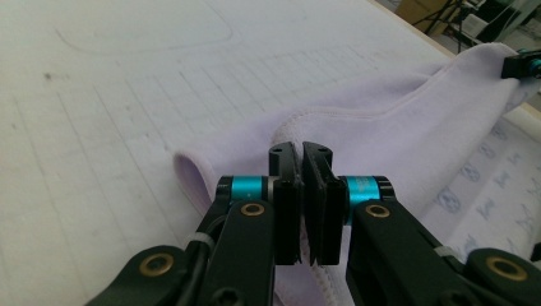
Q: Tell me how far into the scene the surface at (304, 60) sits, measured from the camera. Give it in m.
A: ~0.281 metres
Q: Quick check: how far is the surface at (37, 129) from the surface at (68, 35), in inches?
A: ~3.7 inches
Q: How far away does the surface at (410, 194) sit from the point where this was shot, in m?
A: ~0.176 metres
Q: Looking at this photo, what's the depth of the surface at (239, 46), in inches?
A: ~10.3 inches
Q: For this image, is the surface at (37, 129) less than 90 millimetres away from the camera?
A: no
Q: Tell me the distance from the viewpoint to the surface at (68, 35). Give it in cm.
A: ~20.1 centimetres
